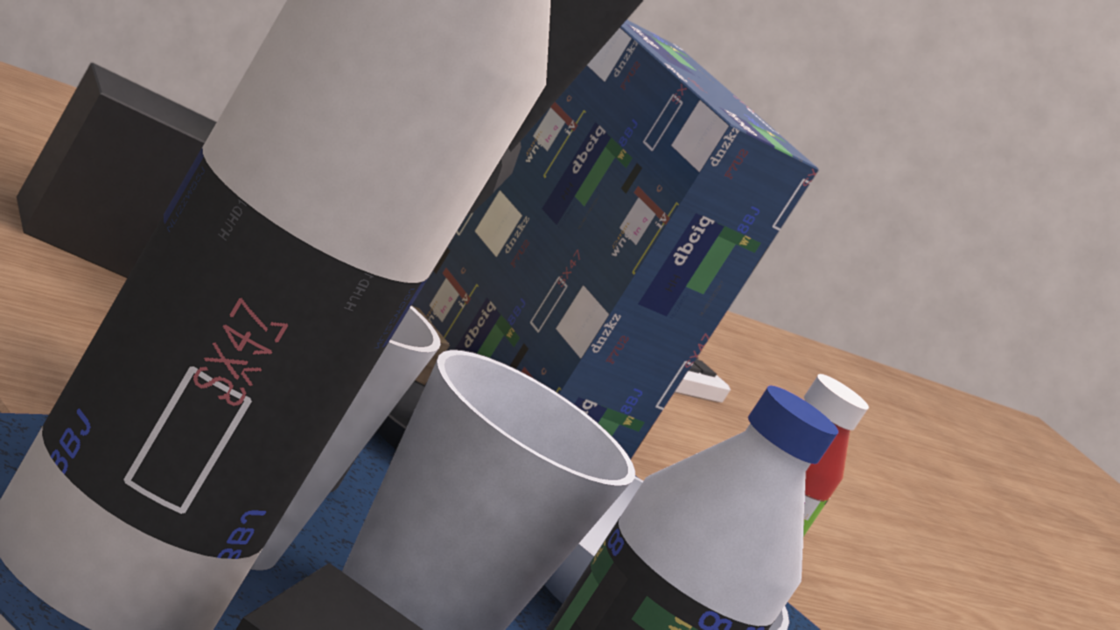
The z-distance from the camera to the box located at <110, 170> is 108.5 cm.
The bottle located at <710, 533> has a depth from the camera of 80.8 cm.
When pixel <396, 510> and pixel <697, 437> are compared by distance to the camera, the closer is pixel <396, 510>.
Measured from the camera, the farther of pixel <185, 136> and the cup located at <484, 497> is pixel <185, 136>.
